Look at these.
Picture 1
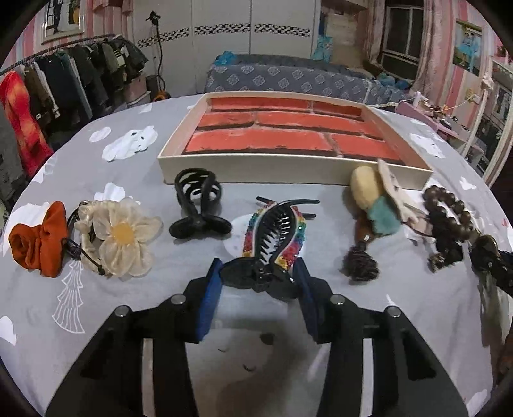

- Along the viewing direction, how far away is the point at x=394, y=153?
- 0.256 metres.
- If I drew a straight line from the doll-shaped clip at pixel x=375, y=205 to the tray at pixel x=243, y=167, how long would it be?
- 0.122 metres.
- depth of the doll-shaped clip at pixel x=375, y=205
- 0.139 metres.
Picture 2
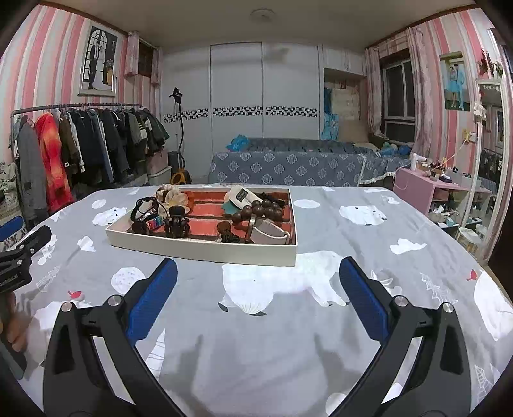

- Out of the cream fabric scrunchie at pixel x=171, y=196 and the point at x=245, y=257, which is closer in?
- The point at x=245, y=257.
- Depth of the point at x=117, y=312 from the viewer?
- 0.052 metres.
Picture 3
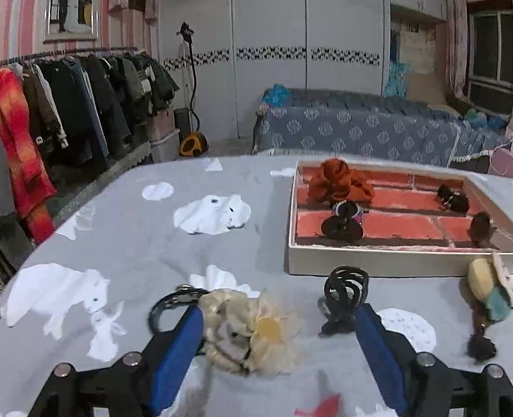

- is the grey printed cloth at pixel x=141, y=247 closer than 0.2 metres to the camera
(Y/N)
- N.
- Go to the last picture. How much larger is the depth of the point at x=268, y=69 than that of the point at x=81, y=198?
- 1.606 metres.
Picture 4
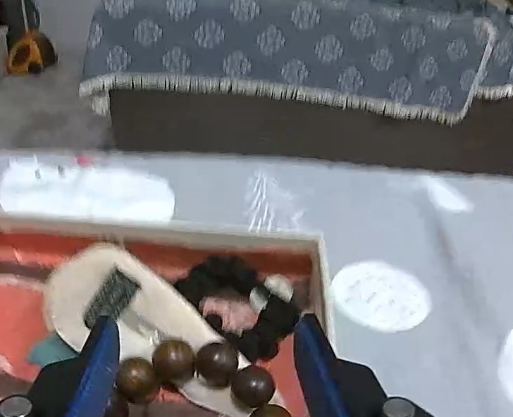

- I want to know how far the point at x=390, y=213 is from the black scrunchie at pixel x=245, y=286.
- 0.135 metres.
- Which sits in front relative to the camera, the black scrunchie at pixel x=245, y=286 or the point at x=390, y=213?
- The black scrunchie at pixel x=245, y=286.
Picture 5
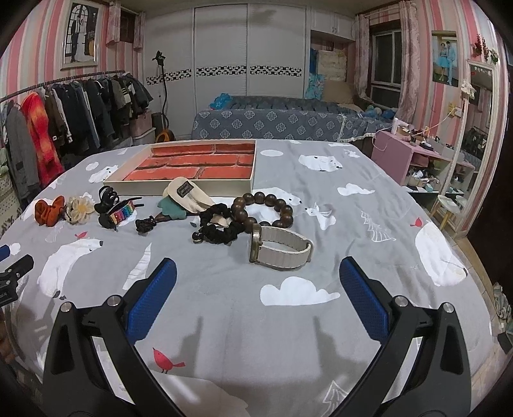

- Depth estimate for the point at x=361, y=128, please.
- 1.545 metres.
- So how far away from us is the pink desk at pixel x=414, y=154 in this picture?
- 1.263 metres.
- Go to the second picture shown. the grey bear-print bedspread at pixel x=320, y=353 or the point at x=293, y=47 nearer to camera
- The grey bear-print bedspread at pixel x=320, y=353.
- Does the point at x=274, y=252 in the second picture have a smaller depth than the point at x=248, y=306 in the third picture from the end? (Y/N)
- N.
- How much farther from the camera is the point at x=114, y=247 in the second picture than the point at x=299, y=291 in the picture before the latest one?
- 0.041 metres.
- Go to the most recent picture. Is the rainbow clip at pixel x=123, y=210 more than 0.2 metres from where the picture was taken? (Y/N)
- Y.
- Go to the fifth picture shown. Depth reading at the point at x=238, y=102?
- 2.824 metres.
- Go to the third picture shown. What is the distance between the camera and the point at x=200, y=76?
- 3.110 metres.
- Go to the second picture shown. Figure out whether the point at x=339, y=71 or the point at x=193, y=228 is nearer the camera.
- The point at x=193, y=228.
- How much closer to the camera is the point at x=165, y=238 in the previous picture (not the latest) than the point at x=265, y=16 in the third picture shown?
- 2.414 metres.
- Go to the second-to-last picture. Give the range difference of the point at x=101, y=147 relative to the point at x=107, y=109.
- 0.551 metres.
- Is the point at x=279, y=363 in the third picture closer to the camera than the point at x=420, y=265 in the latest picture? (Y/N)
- Y.
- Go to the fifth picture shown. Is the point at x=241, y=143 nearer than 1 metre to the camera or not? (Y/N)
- Y.
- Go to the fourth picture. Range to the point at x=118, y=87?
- 1.255 metres.
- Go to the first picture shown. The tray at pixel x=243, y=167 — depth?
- 0.181 metres.
